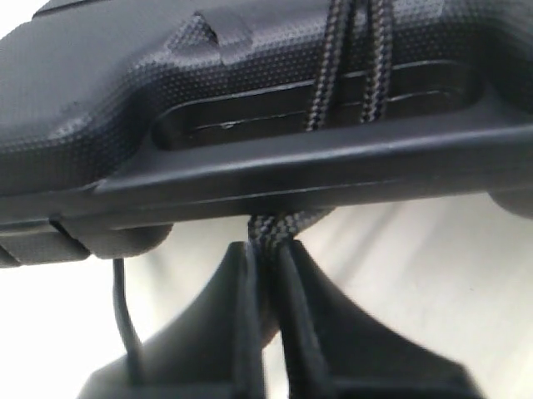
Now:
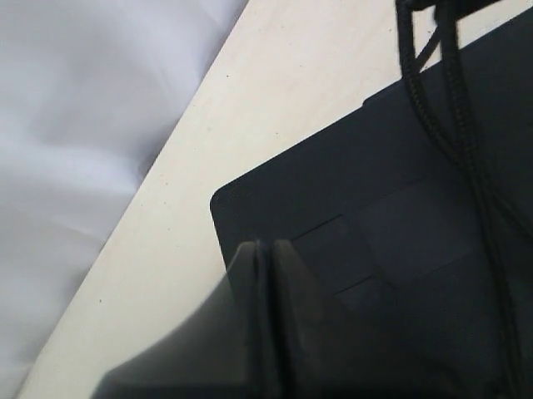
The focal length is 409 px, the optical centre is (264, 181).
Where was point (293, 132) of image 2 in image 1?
out of view
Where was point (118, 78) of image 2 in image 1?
out of view
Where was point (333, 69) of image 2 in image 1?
out of view
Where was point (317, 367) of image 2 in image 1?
on the gripper
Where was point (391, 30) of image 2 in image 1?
out of view
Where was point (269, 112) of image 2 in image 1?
out of view
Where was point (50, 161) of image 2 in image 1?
out of view
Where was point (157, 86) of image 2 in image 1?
out of view
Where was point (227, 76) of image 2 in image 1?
out of view
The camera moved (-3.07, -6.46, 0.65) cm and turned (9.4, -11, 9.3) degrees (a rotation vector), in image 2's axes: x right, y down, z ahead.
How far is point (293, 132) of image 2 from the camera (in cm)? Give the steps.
In image 1: out of view, so can't triangulate
Depth ≈ 35.1 cm
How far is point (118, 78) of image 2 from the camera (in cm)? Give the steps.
In image 1: out of view, so can't triangulate
Depth ≈ 37.3 cm
